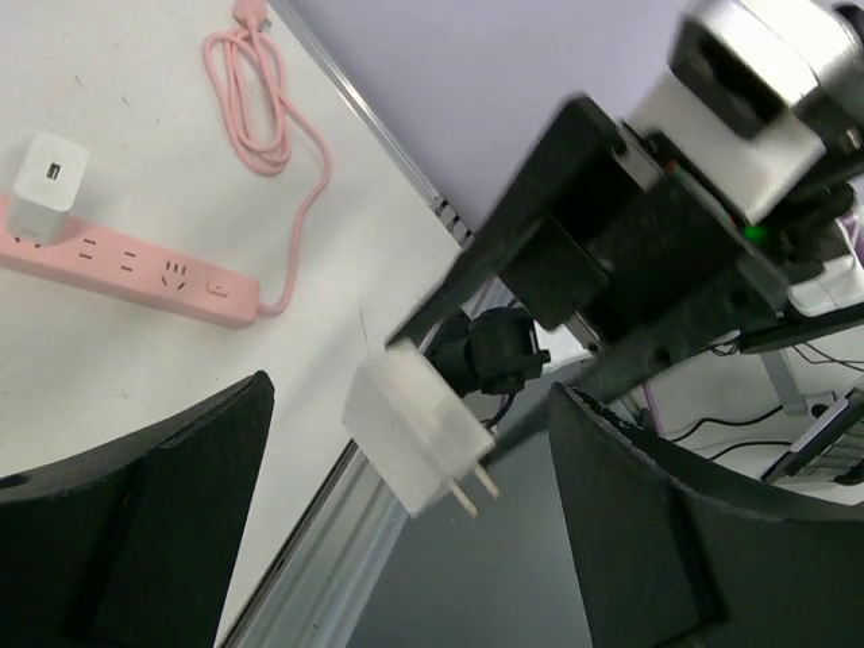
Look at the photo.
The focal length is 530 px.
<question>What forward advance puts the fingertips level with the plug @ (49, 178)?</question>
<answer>Around 20.3 cm forward.</answer>
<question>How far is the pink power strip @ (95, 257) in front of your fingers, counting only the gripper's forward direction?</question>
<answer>20.6 cm.</answer>
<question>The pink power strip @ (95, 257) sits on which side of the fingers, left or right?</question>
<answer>Left.</answer>
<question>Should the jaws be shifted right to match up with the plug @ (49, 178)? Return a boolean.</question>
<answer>False</answer>
